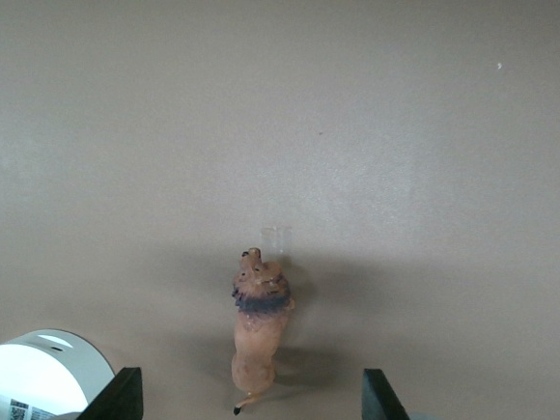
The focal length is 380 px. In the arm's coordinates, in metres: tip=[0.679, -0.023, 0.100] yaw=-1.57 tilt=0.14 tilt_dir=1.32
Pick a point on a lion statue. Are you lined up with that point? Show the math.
Lion statue: at (257, 331)
Going straight down, the gripper lands at: (273, 336)
Offset right in the picture ~ -0.009 m
Offset up in the picture ~ 0.004 m
Picture right, in the arm's axes = (cos(yaw), sin(yaw)) = (cos(-1.57), sin(-1.57)) = (0.001, -1.000)
Picture up, in the arm's axes = (-sin(yaw), cos(yaw)) = (1.000, 0.001)
Move = offset right * picture right + offset up * picture up = -0.009 * (0.001, -1.000) + 0.004 * (1.000, 0.001) = (0.004, 0.009) m
Target = tip + move = (0.679, -0.023) + (0.004, 0.009) = (0.683, -0.014) m
Length of the move = sqrt(0.004**2 + 0.009**2) = 0.010 m
Lined up (within 0.02 m)? 0.010 < 0.02, so yes
